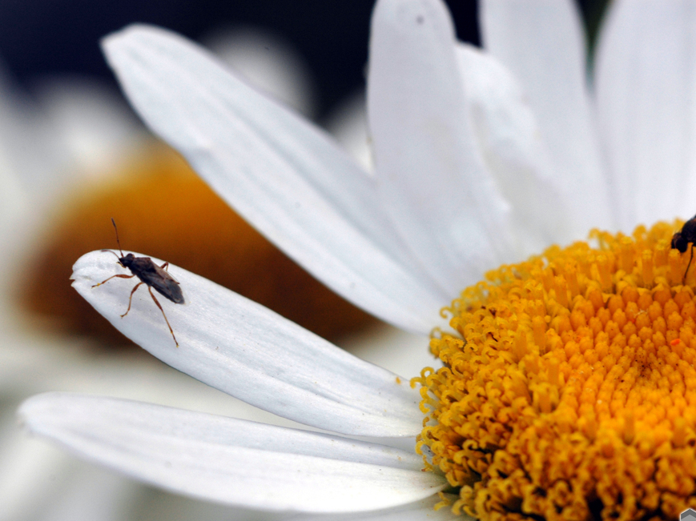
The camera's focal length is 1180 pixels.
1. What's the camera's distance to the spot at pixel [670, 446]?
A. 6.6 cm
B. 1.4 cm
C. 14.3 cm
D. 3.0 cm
A
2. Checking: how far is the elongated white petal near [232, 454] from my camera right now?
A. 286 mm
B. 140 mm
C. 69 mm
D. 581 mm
C
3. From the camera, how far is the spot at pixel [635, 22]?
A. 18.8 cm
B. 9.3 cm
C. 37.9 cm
B
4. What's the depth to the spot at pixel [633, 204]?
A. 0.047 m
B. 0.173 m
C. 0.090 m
C
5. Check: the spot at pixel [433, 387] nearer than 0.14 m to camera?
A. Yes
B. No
A
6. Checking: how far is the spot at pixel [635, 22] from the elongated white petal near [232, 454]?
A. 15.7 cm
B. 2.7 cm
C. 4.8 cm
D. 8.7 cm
C
